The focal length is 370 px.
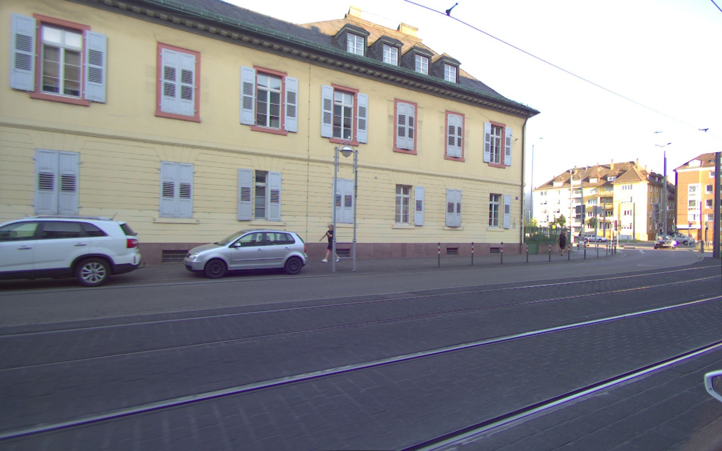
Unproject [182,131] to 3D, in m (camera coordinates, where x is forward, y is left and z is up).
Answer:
(14.09, 6.89, 3.53)

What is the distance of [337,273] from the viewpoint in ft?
40.4

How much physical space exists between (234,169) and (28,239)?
7.29 metres

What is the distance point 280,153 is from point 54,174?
7698 millimetres

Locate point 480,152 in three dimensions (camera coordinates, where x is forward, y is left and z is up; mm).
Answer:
(22115, -6979, 4347)

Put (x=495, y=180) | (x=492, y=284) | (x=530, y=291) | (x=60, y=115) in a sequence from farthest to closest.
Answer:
(x=495, y=180) > (x=60, y=115) > (x=492, y=284) > (x=530, y=291)

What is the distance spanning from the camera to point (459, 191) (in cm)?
2127

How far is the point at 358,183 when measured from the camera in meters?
17.9

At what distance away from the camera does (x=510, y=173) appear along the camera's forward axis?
2352 cm

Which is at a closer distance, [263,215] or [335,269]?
[335,269]

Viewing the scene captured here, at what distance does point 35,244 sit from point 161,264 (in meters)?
4.45

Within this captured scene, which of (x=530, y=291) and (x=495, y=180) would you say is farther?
(x=495, y=180)

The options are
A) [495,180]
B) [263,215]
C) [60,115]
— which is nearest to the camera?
[60,115]

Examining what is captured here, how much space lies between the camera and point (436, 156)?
20.4 m

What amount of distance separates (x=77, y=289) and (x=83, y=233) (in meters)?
1.52

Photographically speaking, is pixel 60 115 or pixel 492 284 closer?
pixel 492 284

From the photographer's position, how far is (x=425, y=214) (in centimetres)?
2006

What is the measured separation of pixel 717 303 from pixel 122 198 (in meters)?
16.9

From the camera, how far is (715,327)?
5660 millimetres

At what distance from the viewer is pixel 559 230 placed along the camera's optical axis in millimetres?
24326

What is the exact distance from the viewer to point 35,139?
39.1 feet

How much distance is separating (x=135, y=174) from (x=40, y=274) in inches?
208

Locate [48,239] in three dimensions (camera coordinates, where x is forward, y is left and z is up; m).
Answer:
(8.94, 7.61, -0.27)
